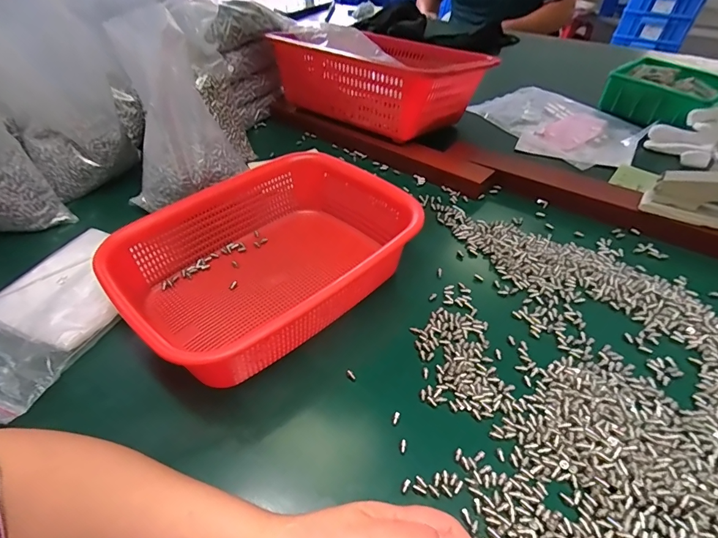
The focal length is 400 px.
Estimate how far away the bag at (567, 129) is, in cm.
61.7
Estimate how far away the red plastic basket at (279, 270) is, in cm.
41.0
